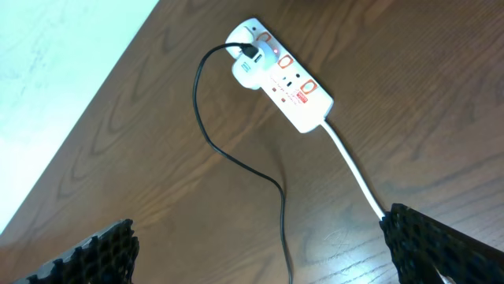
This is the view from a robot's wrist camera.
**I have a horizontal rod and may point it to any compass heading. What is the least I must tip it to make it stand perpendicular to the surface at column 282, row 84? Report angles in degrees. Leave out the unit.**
90

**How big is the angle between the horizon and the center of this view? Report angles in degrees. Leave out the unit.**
64

